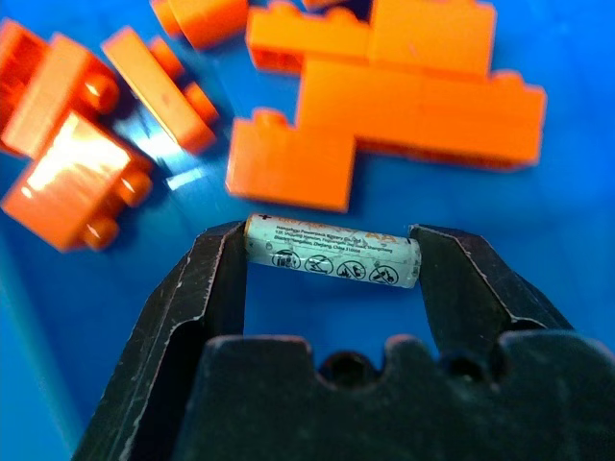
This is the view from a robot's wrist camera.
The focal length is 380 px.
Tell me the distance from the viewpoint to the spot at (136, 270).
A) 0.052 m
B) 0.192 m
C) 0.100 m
C

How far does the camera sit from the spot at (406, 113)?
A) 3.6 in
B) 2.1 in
A

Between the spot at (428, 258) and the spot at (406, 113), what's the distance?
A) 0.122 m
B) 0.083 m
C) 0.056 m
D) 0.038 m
D

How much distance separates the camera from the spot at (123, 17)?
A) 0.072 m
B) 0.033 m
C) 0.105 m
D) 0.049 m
C

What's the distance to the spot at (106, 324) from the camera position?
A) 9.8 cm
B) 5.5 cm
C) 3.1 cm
A

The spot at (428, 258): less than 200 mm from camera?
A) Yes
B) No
A

